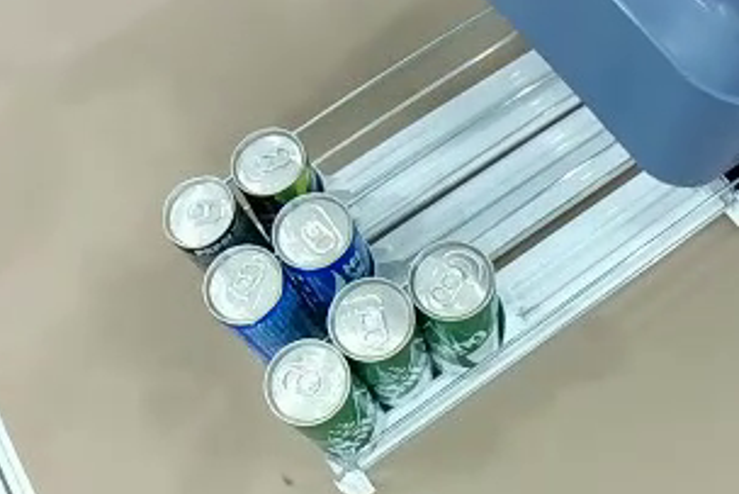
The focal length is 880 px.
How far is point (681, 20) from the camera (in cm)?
47.5
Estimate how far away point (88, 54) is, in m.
0.77
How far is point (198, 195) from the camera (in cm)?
56.6
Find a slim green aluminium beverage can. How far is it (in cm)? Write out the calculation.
Location: (450, 273)
Edges: (424, 316), (496, 293)
Span in the image = √((496 - 424)² + (316 - 293)²) = 76 px
Real span ≈ 4.4 cm
Distance = focal length × real span / span in the image = 880 × 4.4 / 76 = 50.9 cm
